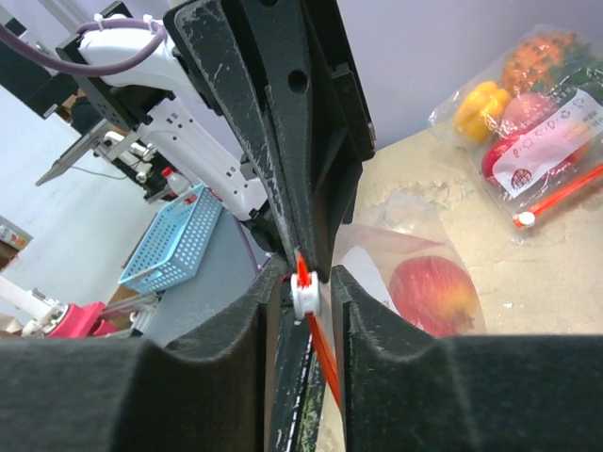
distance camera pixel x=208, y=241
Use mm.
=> 959 millimeters or so.
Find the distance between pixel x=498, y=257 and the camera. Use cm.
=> 43.4 centimeters, roughly.
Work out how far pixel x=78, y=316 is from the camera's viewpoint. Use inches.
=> It's about 39.8 inches away.
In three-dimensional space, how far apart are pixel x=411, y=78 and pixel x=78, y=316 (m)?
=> Roughly 1.027 meters.
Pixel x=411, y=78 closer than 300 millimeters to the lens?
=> no
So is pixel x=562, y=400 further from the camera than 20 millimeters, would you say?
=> yes
